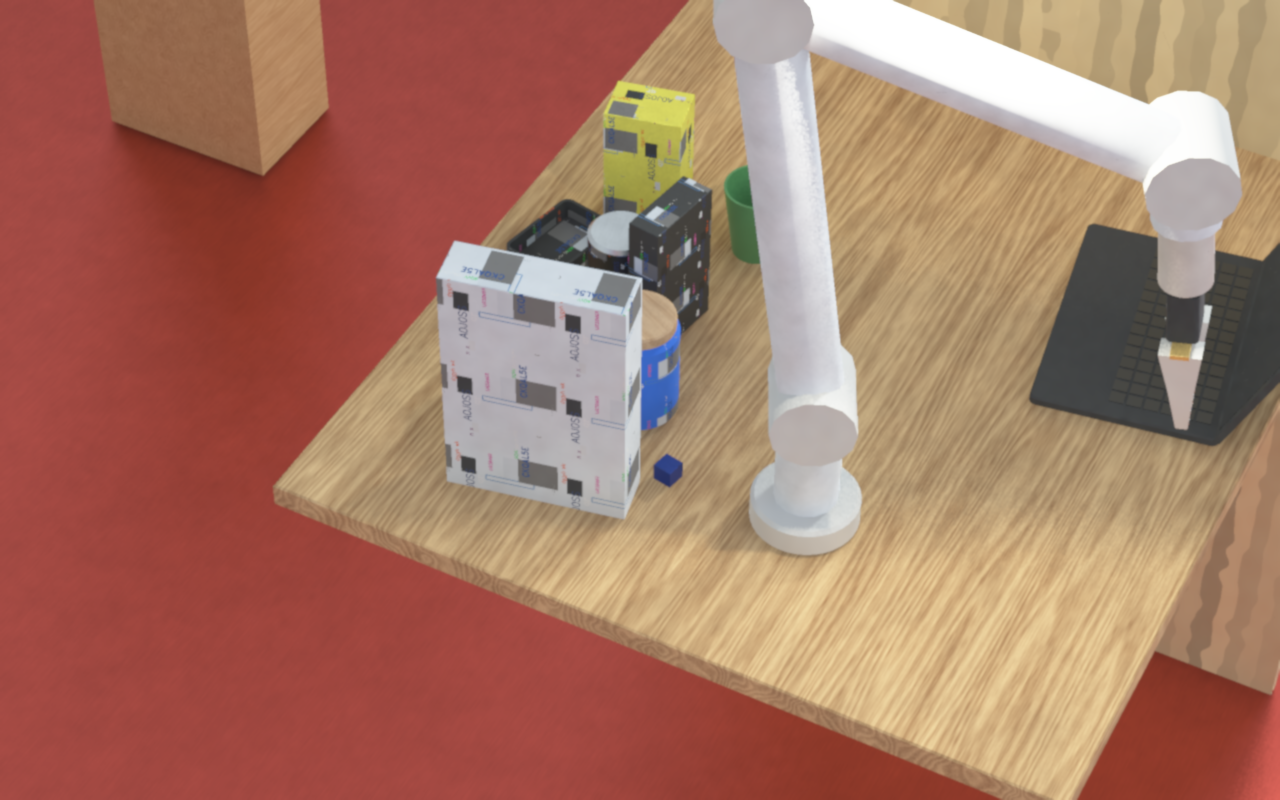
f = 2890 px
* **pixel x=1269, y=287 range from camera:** 3.19 m
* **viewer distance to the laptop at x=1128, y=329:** 3.20 m
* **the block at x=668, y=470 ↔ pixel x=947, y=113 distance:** 0.71 m
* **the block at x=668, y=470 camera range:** 3.02 m
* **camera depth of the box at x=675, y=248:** 3.10 m
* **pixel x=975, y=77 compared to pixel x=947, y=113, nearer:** pixel x=975, y=77
